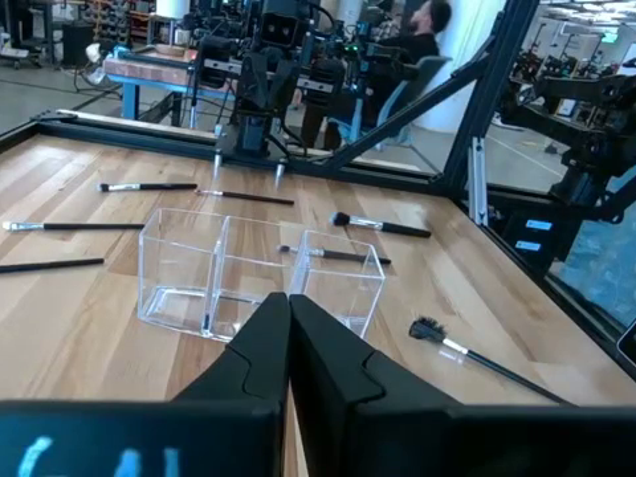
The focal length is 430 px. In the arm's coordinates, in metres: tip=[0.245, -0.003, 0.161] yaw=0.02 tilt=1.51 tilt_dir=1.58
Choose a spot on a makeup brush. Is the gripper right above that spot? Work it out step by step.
Makeup brush: pixel (427, 330)
Going straight down, the gripper lands: below the picture
Error right in the picture ≈ 0.169 m
Error up in the picture ≈ 0.231 m
Picture right, in the arm's axes = (cos(yaw), sin(yaw)) = (cos(0.02), sin(0.02)) = (1.000, 0.020)
Picture up, in the arm's axes = (-sin(yaw), cos(yaw)) = (-0.020, 1.000)
Move = error right × picture right + error up × picture up = 0.169 × (1.000, 0.020) + 0.231 × (-0.020, 1.000) = (0.164, 0.234) m
Target = tip + move = (0.245, -0.003) + (0.164, 0.234) = (0.409, 0.231) m
Distance to move = √(0.164² + 0.234²) = 0.286 m
Lined up (within 0.02 m)? 0.286 ≥ 0.02, so no
